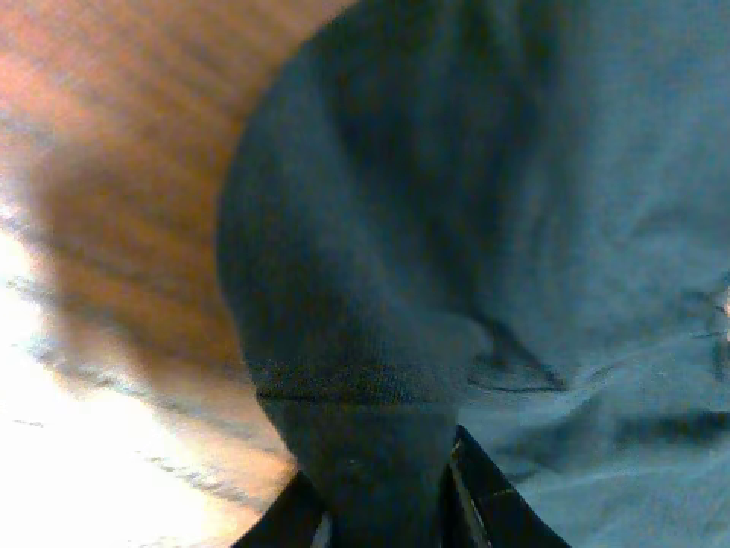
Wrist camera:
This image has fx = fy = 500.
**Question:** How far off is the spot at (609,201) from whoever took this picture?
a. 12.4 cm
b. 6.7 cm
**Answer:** a. 12.4 cm

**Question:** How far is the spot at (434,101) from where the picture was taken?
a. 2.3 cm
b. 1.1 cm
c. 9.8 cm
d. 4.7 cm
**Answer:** c. 9.8 cm

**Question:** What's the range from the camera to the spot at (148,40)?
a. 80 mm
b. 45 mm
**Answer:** a. 80 mm

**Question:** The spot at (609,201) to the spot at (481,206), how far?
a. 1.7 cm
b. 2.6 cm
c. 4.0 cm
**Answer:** c. 4.0 cm

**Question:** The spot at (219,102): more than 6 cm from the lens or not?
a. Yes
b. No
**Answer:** a. Yes

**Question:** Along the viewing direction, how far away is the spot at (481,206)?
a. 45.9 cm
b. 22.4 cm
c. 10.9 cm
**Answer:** c. 10.9 cm

